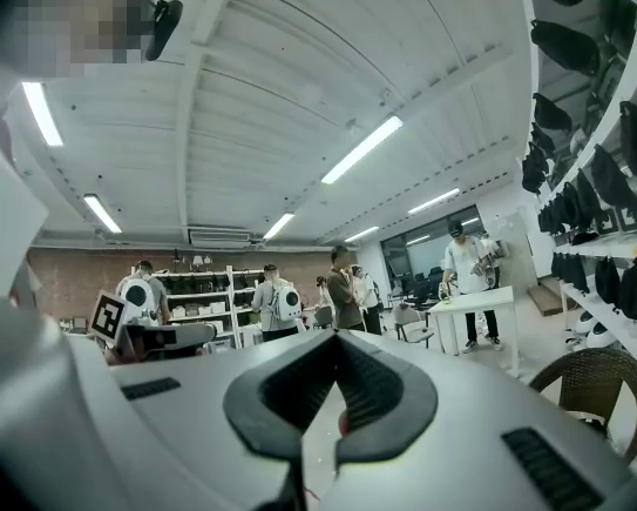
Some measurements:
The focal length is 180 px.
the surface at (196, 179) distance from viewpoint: 217 centimeters
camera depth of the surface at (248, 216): 358 centimeters
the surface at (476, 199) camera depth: 346 centimeters
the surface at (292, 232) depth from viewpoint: 486 centimeters
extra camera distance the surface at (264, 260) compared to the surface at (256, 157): 289 centimeters
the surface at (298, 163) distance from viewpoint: 229 centimeters
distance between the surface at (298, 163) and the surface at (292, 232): 268 centimeters
